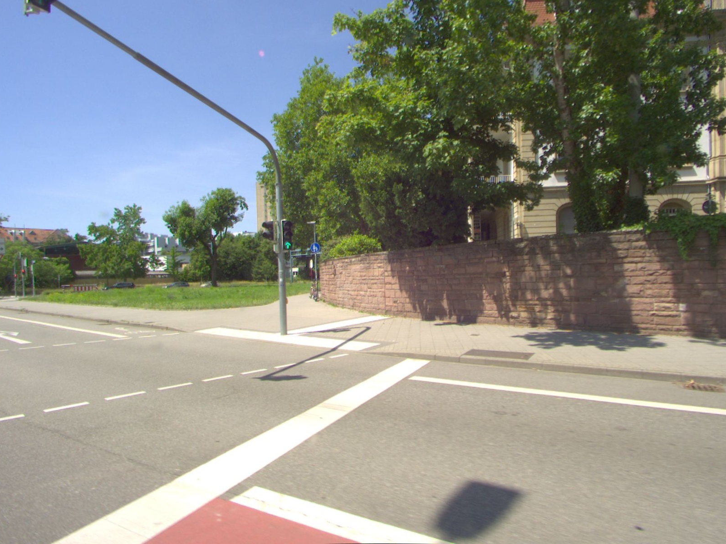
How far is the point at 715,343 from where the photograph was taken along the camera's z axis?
8697 mm

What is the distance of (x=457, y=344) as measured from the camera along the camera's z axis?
9.76 metres

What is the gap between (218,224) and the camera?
162ft

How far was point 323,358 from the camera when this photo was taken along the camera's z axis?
9.01 metres

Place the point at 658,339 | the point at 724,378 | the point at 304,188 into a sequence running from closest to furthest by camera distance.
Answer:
the point at 724,378
the point at 658,339
the point at 304,188

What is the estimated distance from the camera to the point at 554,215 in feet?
88.4

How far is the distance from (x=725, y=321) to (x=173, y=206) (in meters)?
50.9

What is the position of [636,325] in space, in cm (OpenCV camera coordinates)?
(634, 120, 1008)

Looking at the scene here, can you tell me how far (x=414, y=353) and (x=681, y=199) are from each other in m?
25.6

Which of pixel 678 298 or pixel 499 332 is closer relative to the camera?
pixel 678 298

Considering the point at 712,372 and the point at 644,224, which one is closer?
the point at 712,372

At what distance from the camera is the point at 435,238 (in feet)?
49.4

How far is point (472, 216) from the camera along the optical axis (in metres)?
14.7

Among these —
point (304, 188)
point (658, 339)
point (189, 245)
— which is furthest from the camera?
point (189, 245)

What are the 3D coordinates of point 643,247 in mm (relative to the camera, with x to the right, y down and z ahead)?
(6405, -533, 9943)

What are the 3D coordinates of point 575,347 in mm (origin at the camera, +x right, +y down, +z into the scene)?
(4331, 1489, 8903)

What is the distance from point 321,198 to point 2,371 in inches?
941

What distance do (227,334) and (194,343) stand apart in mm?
1876

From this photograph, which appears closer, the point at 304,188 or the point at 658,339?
the point at 658,339

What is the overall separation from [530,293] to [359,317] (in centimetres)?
654

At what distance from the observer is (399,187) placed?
13624 mm

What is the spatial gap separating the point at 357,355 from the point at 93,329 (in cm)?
1072

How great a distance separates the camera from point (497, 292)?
12578 mm
